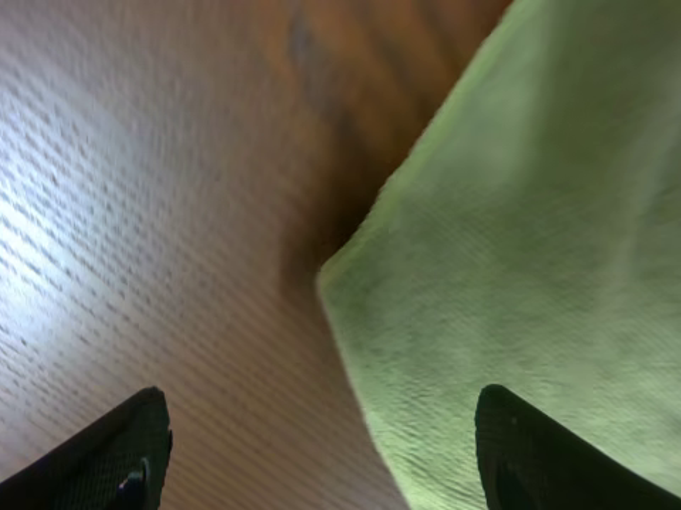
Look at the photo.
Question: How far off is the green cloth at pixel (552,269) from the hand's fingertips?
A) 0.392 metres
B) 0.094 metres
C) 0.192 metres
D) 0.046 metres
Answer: B)

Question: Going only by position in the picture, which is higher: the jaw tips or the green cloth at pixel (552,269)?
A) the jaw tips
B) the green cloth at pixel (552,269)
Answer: B)

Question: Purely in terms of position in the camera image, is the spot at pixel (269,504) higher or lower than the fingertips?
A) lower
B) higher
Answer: A)

